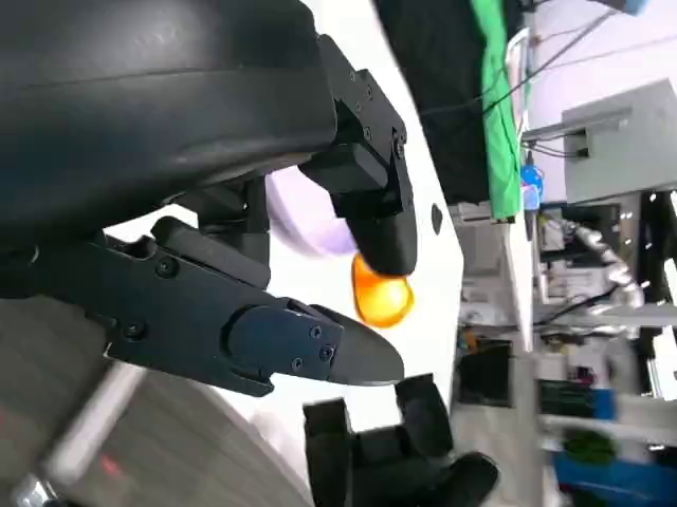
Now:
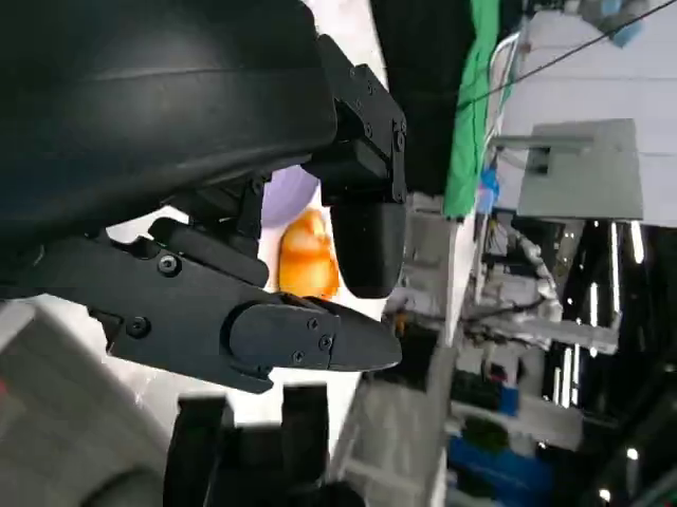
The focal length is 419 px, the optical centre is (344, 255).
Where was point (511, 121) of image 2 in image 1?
[537, 114]
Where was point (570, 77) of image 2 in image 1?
[588, 57]
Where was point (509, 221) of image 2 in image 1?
[559, 213]
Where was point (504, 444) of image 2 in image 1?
[611, 452]
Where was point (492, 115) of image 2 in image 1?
[518, 112]
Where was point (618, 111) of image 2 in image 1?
[648, 77]
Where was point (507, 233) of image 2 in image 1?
[560, 227]
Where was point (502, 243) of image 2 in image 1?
[557, 238]
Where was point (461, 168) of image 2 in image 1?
[501, 169]
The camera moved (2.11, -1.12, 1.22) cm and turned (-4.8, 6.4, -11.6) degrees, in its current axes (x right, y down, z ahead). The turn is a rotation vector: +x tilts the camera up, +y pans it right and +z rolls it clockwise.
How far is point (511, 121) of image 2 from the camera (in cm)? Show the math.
Same point in image 1: (537, 114)
Lens distortion: small
Corrected for the turn = (537, 114) rotated by (4.8, -6.4, 11.6) degrees = (514, 119)
Disparity in x = 514 - 511 = 3 px, too small to triangulate
Depth ≈ 181.5 cm
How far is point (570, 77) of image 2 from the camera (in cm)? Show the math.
Same point in image 1: (588, 57)
Lens distortion: small
Corrected for the turn = (588, 57) rotated by (4.8, -6.4, 11.6) degrees = (573, 75)
Disparity in x = 573 - 570 = 3 px, too small to triangulate
Depth ≈ 162.9 cm
